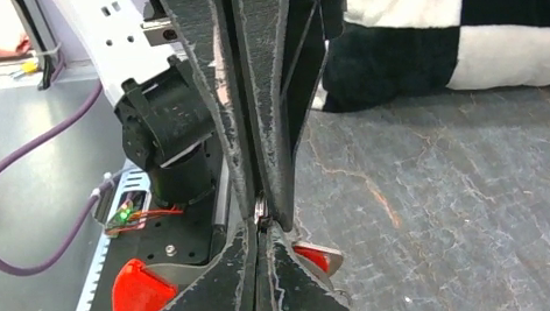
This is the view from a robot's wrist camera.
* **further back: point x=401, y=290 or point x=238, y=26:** Point x=401, y=290
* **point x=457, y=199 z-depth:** 49.4 cm
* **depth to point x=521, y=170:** 51.3 cm
